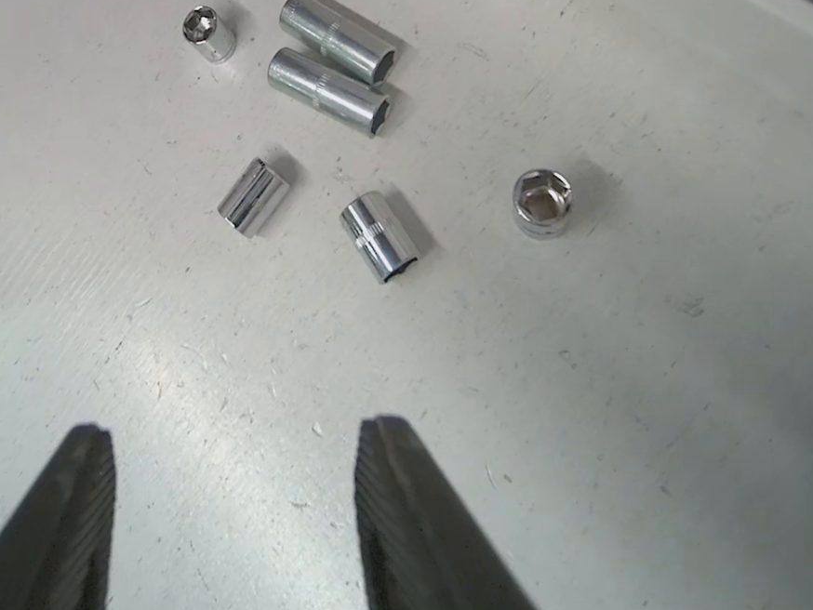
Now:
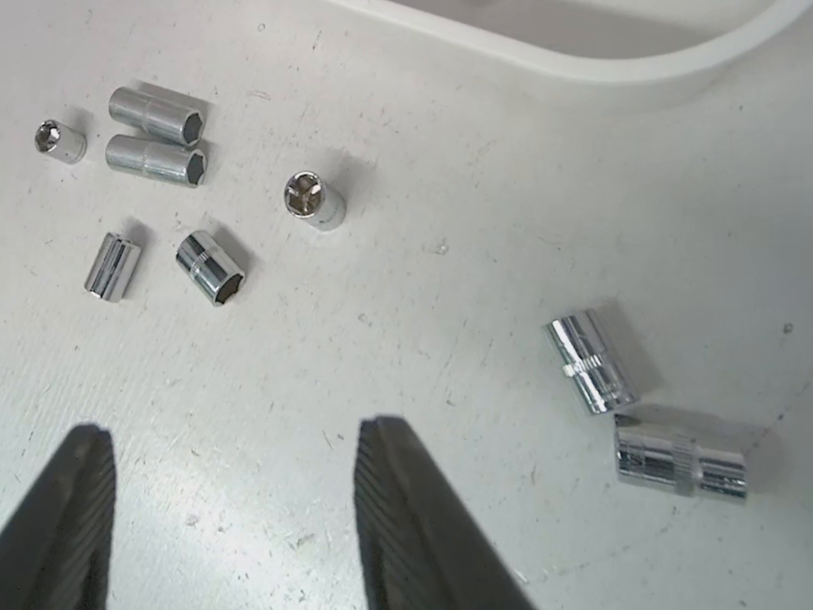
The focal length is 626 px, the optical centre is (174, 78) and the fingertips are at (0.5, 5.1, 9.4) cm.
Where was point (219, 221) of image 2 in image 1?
[394, 185]
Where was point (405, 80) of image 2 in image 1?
[683, 89]
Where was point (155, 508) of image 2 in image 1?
[255, 474]
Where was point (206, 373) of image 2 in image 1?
[346, 350]
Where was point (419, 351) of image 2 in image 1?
[635, 417]
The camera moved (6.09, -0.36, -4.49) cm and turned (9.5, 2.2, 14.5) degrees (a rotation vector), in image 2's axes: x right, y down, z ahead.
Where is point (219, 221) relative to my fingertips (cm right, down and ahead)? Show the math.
Same point in image 1: (394, 185)
Lens distortion: small
Without the rotation = (394, 185) rotated by (-9.5, -2.2, -14.5) degrees = (408, 234)
Shift in x = 408 - 219 = 189 px
Pixels from centre = 408 - 174 = 234 px
Depth = (focal length * move right - pixels from centre * move ahead) / shift = (626 * 6.09 - 234 * (-4.49)) / 189 = (3812.34 - (-1050.66)) / 189 = 4863 / 189 = 25.7 cm
Right of the camera ≈ 1.8 cm
Down from the camera ≈ 5.5 cm
From the fingertips = (right, down, depth) - fingertips = (1.8, 5.5, 25.7) - (0.5, 5.1, 9.4) = (1.3, 0.4, 16.3) cm
Between the fingers? no
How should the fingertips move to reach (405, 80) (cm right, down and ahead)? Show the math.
Same point in image 1: (683, 89)
Lens distortion: small
Without the rotation = (683, 89) rotated by (-9.5, -2.2, -14.5) degrees = (644, 69)
Shift in x = 644 - 405 = 239 px
Pixels from centre = 644 - 174 = 470 px
Depth = (focal length * move right - pixels from centre * move ahead) / shift = (626 * 6.09 - 470 * (-4.49)) / 239 = (3812.34 - (-2110.3)) / 239 = 5922.64 / 239 = 24.8 cm
Right of the camera = (x - centre x) * depth / focal length = (405 - 174) * 24.8 / 626 = 9.2 cm
Down from the camera = (y - centre y) * depth / focal length = (80 - 78) * 24.8 / 626 = 0.1 cm
From the fingertips = (right, down, depth) - fingertips = (9.2, 0.1, 24.8) - (0.5, 5.1, 9.4) = (8.7, -5.0, 15.4) cm
Between the fingers? no
